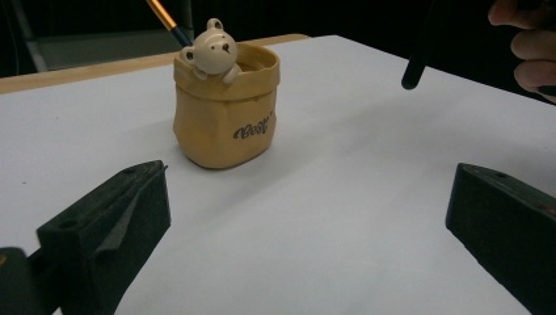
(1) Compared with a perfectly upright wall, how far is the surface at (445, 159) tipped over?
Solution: approximately 90°
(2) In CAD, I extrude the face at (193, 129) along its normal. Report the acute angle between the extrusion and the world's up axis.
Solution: approximately 79°
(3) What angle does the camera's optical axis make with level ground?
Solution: approximately 37°
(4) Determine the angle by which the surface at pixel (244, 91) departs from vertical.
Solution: approximately 4°
